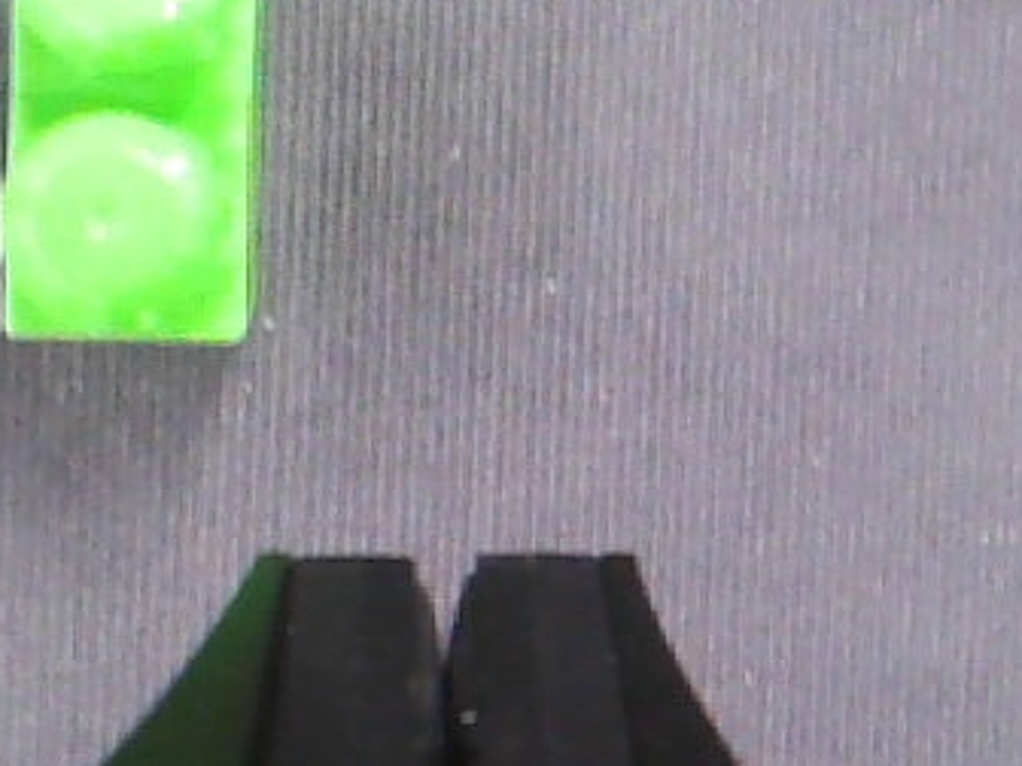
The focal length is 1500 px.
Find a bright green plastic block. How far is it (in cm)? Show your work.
Location: (126, 226)
Endpoints: (13, 89), (257, 96)
Size in pixels = √((257 - 13)² + (96 - 89)²) = 244 px
Real size ≈ 3.1 cm
Distance from the camera = focal length × real size / size in pixels = 1500 × 3.1 / 244 = 19.1 cm
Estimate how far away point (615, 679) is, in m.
0.091
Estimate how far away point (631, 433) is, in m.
0.233
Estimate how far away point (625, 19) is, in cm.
22.9
